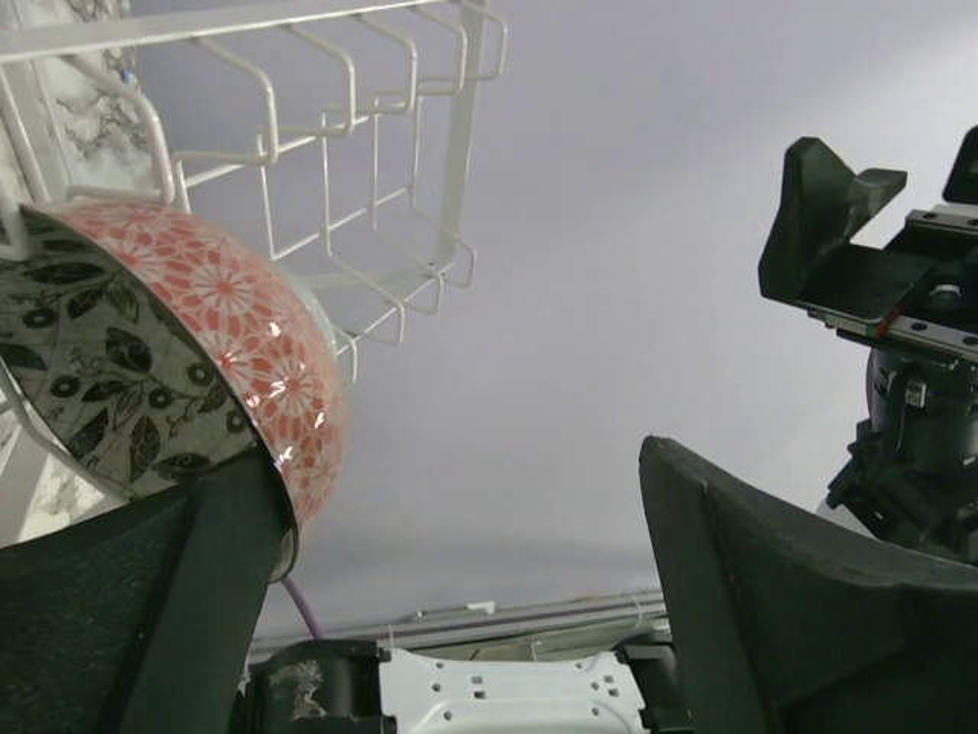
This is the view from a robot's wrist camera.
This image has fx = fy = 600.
The direction the bowl at <161, 347> must move sideways to be horizontally centred in the image is right.
Best lateral move for the gripper to clear the rack at <361, 317>: right.
Pushing the rack at <361, 317> to the bowl at <161, 347> moves it, in depth from the camera, closer
